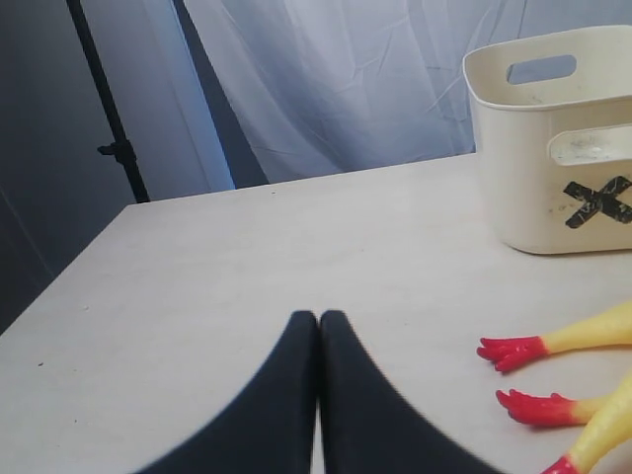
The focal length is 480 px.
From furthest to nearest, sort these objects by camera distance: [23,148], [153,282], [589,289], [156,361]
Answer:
[23,148], [153,282], [156,361], [589,289]

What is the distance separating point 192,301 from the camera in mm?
488

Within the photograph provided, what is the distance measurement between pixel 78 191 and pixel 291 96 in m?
0.630

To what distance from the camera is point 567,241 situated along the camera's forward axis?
0.421 metres

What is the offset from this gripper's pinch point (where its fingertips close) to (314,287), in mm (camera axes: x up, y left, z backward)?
(-37, 2, -348)

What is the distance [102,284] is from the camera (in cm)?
55.7

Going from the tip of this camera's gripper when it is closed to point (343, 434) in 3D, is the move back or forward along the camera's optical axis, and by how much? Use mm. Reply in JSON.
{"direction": "back", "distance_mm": 52}

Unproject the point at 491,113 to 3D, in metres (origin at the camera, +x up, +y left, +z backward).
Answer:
(0.083, -0.142, -0.393)

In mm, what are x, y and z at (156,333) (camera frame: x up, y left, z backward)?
(-109, 148, -456)

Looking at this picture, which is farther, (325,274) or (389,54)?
(389,54)

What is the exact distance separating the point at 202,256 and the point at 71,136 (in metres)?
0.722

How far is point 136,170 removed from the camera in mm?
822

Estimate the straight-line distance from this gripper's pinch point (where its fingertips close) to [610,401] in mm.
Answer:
224

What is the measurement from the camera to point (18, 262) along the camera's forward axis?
1.384m

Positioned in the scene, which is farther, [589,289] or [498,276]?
[498,276]

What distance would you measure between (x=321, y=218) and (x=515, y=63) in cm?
29.7

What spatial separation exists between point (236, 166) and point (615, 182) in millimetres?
789

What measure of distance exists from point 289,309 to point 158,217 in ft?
1.067

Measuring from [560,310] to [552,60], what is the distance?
34.7 cm

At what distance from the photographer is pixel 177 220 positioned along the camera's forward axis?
66.6 cm

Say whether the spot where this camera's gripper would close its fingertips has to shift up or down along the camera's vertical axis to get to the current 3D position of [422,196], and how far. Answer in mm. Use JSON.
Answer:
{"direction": "up", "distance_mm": 56}

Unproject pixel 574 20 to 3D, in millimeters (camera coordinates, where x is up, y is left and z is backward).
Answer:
(274, -363, -687)

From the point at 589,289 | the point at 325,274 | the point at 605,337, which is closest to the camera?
the point at 605,337

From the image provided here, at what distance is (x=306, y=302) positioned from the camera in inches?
17.66

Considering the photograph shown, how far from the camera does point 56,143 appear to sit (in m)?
1.132

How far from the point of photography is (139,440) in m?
0.349
